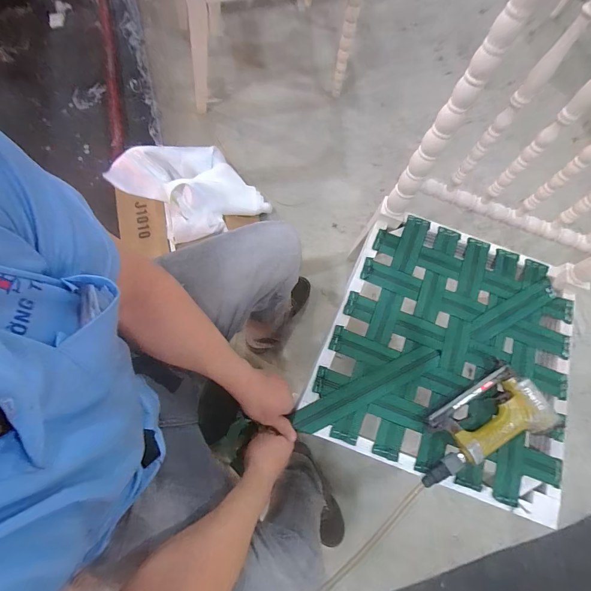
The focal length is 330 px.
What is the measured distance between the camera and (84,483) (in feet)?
0.81

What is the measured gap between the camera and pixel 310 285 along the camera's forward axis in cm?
104.1

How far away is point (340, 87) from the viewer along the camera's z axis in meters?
1.22

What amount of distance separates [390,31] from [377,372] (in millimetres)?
1370

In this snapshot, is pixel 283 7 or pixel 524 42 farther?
pixel 283 7

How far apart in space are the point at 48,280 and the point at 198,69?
104.6cm

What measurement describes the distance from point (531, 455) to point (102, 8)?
189.9cm

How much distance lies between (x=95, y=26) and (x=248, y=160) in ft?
2.67

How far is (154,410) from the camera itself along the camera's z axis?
0.44 metres

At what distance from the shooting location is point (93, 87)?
1.21 metres

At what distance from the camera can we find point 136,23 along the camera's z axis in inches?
48.44

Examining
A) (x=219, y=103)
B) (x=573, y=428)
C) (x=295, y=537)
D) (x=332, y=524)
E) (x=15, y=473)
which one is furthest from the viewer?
(x=219, y=103)

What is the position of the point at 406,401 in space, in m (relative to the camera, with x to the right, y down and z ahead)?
(0.196, 0.189, 0.594)

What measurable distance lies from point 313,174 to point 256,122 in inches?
11.04

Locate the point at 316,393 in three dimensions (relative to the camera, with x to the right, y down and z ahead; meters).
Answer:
(0.037, 0.171, 0.584)

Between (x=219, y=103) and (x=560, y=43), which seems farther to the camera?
(x=219, y=103)

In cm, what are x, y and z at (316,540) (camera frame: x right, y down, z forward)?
(3.6, 41.6, 56.7)

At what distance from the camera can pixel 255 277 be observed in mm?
533

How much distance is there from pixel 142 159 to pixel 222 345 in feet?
2.36

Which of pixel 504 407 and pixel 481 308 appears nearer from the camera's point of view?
pixel 504 407

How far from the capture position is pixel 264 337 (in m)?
0.89

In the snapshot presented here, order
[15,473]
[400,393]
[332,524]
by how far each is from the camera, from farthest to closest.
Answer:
[332,524] > [400,393] > [15,473]

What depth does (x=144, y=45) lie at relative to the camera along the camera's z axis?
1.25 m
